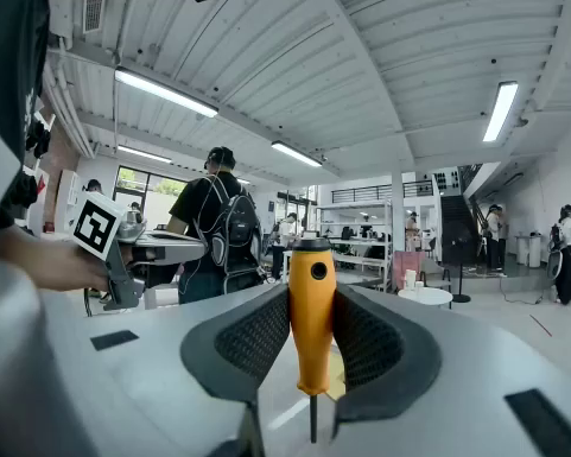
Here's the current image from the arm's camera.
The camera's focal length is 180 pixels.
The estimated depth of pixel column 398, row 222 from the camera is 3.48 m.
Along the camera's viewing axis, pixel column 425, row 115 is 1.80 m out.
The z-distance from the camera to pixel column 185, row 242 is 0.27 m.
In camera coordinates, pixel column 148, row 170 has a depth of 4.89 m.
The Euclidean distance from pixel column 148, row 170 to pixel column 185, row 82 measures 4.30 m.
